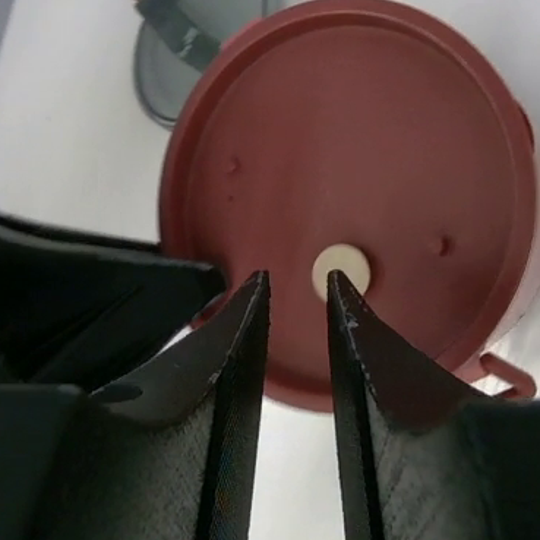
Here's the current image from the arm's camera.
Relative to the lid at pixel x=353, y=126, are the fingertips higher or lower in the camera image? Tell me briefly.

The fingertips are lower in the camera image.

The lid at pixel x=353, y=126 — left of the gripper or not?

no

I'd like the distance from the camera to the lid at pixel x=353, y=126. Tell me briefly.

The lid at pixel x=353, y=126 lies at roughly 20.7cm from the camera.

